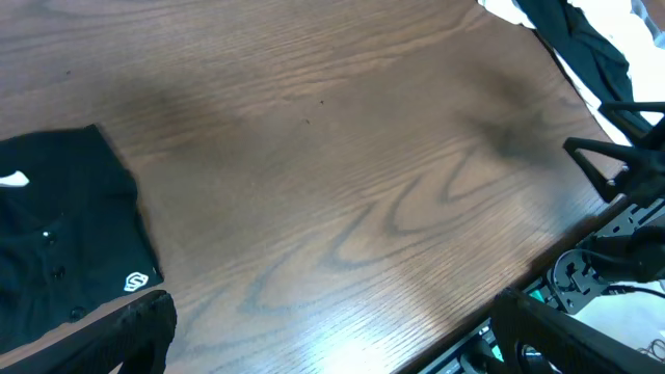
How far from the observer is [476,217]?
0.501 meters

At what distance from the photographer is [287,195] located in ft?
1.471

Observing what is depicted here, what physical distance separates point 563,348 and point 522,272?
1.623 feet

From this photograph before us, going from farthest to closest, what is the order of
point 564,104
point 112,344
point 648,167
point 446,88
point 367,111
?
point 564,104
point 446,88
point 367,111
point 648,167
point 112,344

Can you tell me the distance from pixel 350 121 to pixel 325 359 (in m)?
0.321

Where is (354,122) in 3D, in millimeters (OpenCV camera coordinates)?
(29, -96, 496)

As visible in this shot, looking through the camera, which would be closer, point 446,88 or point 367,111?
point 367,111

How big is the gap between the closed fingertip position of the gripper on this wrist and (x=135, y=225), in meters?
0.350

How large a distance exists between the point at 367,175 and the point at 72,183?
354mm

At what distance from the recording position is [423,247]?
0.472 meters

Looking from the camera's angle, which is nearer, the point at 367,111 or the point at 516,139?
the point at 367,111

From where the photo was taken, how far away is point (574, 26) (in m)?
0.588

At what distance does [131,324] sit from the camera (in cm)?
7.5

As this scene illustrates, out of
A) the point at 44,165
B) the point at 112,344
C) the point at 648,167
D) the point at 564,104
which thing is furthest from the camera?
the point at 564,104

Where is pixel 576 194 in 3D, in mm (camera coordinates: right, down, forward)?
(399, 13, 552)

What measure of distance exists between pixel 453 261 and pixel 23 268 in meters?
0.495

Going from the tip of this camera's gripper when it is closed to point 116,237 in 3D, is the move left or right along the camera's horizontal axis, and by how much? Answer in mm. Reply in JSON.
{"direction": "left", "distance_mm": 230}

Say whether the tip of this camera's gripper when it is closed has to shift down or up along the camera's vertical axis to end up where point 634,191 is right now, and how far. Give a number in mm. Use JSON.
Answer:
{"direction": "up", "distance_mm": 29}

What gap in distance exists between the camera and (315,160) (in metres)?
0.469

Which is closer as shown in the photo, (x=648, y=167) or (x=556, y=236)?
(x=648, y=167)

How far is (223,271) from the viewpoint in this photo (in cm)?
40.9

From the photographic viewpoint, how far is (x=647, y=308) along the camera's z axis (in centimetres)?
52.6

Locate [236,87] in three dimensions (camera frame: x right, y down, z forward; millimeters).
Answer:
(-137, -139, 470)

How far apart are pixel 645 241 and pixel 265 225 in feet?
1.519

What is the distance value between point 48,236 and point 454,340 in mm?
488

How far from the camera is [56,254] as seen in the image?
0.334 meters

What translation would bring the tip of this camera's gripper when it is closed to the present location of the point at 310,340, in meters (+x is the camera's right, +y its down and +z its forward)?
(-0.029, 0.153, 0.316)
